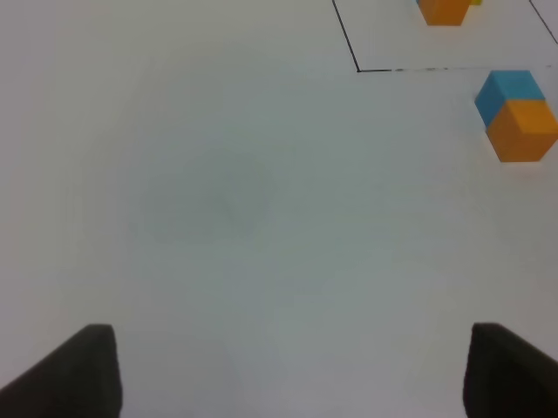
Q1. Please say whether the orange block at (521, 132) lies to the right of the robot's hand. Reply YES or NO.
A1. YES

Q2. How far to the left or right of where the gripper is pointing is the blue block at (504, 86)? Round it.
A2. 8 inches to the right

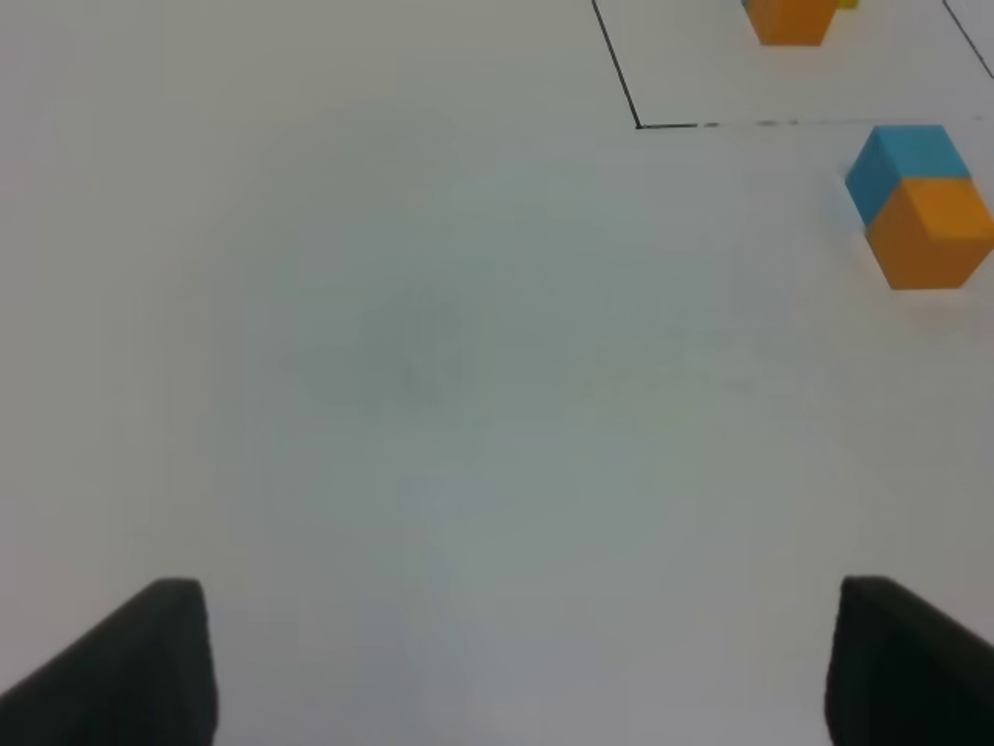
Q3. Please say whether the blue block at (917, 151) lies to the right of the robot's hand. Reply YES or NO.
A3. YES

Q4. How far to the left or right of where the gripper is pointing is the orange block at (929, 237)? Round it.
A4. 8 inches to the right

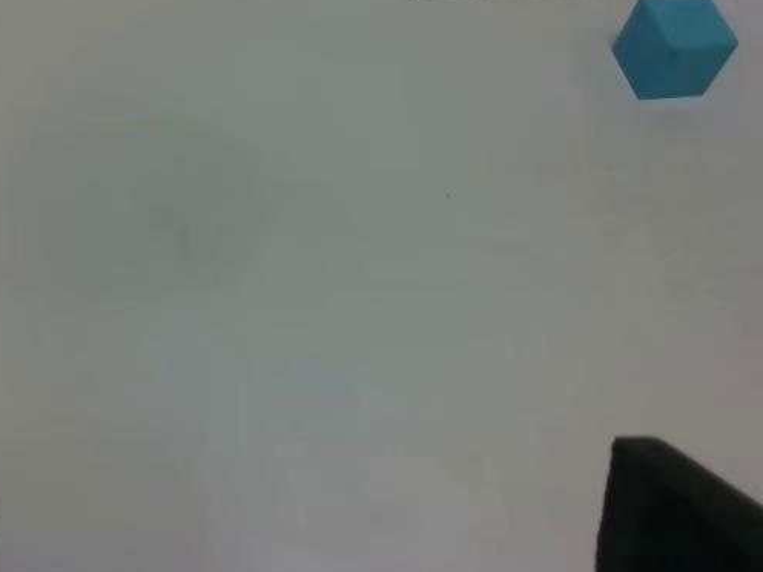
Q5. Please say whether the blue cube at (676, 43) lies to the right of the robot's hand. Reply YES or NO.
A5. YES

